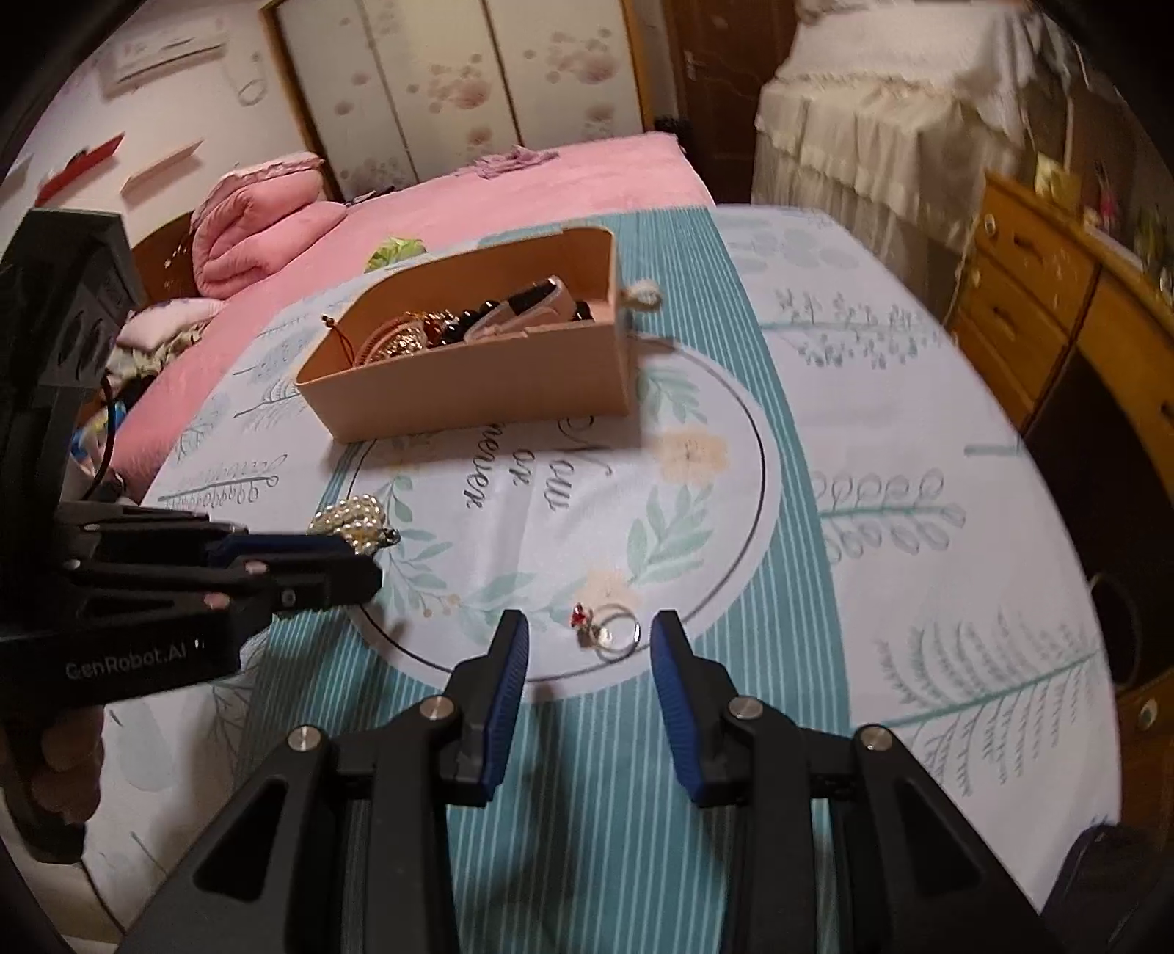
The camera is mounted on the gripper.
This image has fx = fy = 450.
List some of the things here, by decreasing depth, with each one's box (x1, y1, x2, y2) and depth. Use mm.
pink folded quilt: [196, 201, 346, 299]; 1178 mm
pink bed: [112, 133, 712, 499]; 910 mm
beige storage box: [296, 227, 634, 443]; 182 mm
silver ring: [592, 603, 642, 662]; 138 mm

